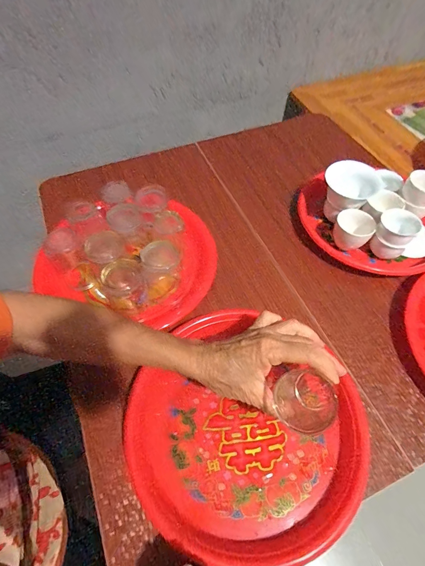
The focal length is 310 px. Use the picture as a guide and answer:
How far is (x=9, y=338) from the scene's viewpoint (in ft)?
0.896

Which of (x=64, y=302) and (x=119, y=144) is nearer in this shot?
(x=64, y=302)

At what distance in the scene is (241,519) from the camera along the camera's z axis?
1.024 ft

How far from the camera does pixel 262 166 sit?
744 millimetres

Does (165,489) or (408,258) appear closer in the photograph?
(165,489)

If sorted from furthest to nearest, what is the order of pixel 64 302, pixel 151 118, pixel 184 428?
pixel 151 118
pixel 184 428
pixel 64 302

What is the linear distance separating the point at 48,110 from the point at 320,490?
0.833 meters

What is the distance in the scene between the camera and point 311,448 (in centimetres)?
34.5

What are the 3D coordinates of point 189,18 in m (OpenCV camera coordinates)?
(-0.049, -0.549, 0.646)

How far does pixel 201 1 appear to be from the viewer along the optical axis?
62.9 centimetres

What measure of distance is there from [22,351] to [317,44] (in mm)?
949

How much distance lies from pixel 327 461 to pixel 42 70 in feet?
2.575

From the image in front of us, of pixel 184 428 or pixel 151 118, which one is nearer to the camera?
pixel 184 428

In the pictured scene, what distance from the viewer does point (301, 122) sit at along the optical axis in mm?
700

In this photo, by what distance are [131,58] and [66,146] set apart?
0.256 metres

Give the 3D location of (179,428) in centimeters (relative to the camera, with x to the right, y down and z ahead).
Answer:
(-3.8, 16.7, 35.6)

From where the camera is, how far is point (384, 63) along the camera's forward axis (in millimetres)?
874

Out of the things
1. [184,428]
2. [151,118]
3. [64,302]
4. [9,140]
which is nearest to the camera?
[64,302]

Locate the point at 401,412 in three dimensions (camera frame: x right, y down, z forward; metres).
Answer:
(0.222, 0.152, 0.366)

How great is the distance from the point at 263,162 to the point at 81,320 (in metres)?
0.599

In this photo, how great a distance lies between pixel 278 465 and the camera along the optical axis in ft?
1.111

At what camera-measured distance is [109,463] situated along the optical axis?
0.341 m

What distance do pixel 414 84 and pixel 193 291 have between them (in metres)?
0.951
